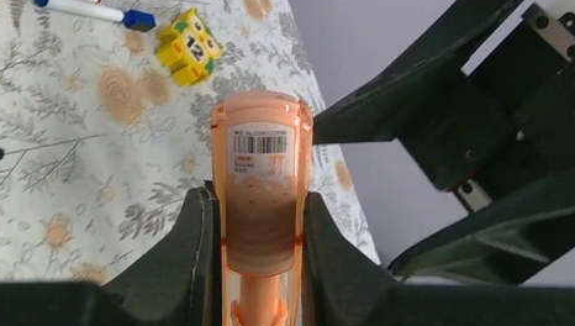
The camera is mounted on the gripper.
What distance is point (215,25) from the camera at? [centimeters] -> About 52.8 centimeters from the camera.
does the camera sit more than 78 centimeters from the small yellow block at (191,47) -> No
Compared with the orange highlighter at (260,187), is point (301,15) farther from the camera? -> Yes
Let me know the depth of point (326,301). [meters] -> About 0.075 meters from the camera.
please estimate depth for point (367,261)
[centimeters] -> Approximately 9.5 centimeters.
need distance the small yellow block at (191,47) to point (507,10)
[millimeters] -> Approximately 276 millimeters.
